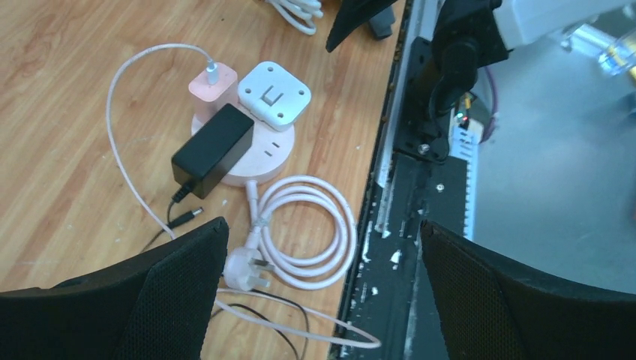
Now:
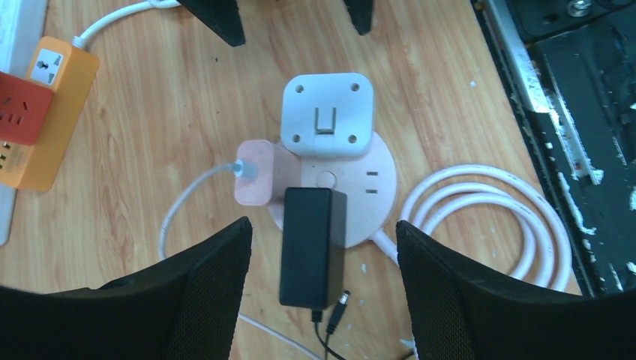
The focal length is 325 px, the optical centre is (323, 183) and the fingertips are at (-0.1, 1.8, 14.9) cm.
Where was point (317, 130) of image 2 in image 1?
[263, 97]
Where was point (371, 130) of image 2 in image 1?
[293, 120]
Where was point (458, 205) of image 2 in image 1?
[310, 198]
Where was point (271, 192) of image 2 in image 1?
[215, 99]
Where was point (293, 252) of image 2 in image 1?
[204, 137]
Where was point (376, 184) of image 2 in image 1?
[273, 152]
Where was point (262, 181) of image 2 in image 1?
[215, 89]
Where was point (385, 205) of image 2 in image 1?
[269, 167]
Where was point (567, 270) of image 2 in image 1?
[343, 271]
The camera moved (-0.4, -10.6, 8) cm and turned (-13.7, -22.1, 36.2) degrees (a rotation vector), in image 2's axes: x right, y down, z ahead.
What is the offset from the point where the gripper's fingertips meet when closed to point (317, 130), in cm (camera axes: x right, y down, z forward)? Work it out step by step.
Match in image 1: (263, 97)
Lens distortion: small
With the camera's turn undone = (263, 97) rotated by (13.7, 22.1, -36.2) degrees = (315, 32)
Parallax in y = 32 - 130 = -98 px
Pixels from centre = 32 - 183 = -151 px
Depth = (focal length × move down - pixels from centre × move ahead) / parallax = (325 × (-10.6) - (-151) × 8) / (-98) = (-3445 - (-1208)) / (-98) = -2237 / (-98) = 22.8 cm
Right of the camera = (x - centre x) × depth / focal length = (317 - 323) × 22.8 / 325 = -0.4 cm
Down from the camera = (y - centre y) × depth / focal length = (130 - 183) × 22.8 / 325 = -3.7 cm
From the fingertips = (right, down, depth) - fingertips = (-0.4, -3.7, 22.8) - (-0.1, 1.8, 14.9) = (-0.3, -5.5, 7.9) cm
If I closed now, would that point be between the fingertips? no
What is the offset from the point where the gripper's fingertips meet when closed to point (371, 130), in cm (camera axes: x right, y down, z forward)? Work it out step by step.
Match in image 1: (293, 120)
Lens distortion: small
With the camera's turn undone = (293, 120) rotated by (13.7, 22.1, -36.2) degrees = (354, 30)
Parallax in y = 30 - 130 = -100 px
Pixels from centre = 30 - 183 = -153 px
Depth = (focal length × move down - pixels from centre × move ahead) / parallax = (325 × (-10.6) - (-153) × 8) / (-100) = (-3445 - (-1224)) / (-100) = -2221 / (-100) = 22.2 cm
Right of the camera = (x - centre x) × depth / focal length = (371 - 323) × 22.2 / 325 = 3.3 cm
Down from the camera = (y - centre y) × depth / focal length = (130 - 183) × 22.2 / 325 = -3.6 cm
From the fingertips = (right, down, depth) - fingertips = (3.3, -3.6, 22.2) - (-0.1, 1.8, 14.9) = (3.4, -5.4, 7.3) cm
If I closed now, would that point be between the fingertips? no
